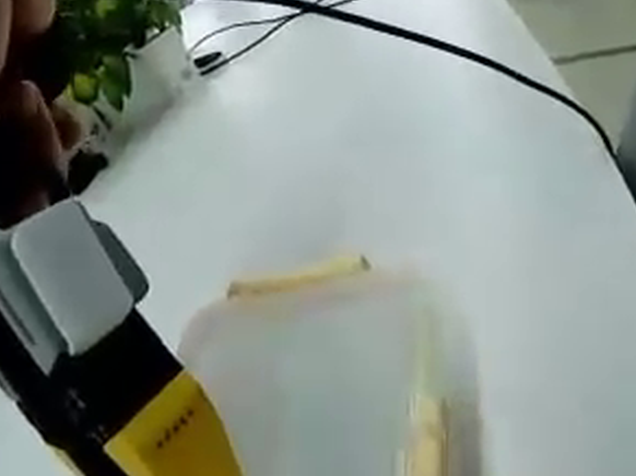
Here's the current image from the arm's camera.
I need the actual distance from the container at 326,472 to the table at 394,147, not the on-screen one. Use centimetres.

About 23.3 centimetres

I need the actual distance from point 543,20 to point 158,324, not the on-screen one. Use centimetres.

About 246.3 centimetres

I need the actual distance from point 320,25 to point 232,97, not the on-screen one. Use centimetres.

About 18.4 centimetres

